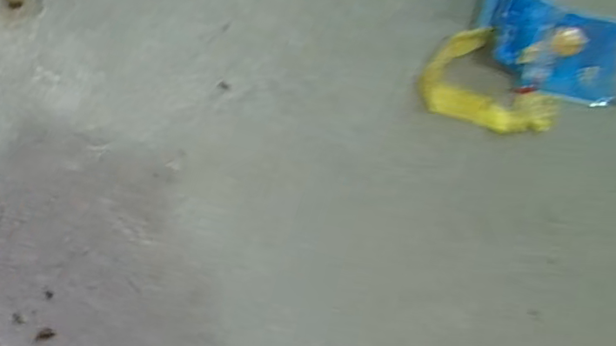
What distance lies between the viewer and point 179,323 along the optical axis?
0.430m

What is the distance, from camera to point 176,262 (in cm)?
43.0

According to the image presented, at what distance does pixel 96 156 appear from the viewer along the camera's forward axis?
1.431 ft

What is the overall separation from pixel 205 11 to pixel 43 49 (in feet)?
0.426

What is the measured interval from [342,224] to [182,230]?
0.120 meters

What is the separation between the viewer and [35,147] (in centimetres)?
44.1

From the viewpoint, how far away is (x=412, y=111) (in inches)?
16.62

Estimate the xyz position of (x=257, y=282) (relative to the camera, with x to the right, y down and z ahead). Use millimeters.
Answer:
(-37, 81, 424)

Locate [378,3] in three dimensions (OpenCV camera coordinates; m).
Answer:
(0.053, -0.127, 0.427)

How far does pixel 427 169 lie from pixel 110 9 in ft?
0.892

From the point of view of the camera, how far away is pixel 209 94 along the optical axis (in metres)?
0.430

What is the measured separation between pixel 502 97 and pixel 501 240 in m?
0.104

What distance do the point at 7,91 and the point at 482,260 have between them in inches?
15.14

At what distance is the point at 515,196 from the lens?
0.419 m

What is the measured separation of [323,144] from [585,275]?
0.689 feet

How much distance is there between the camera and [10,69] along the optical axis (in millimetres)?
445

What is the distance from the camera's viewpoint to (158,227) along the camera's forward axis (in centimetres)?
43.1

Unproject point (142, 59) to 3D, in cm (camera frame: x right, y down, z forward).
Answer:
(-12.7, -8.7, 43.6)
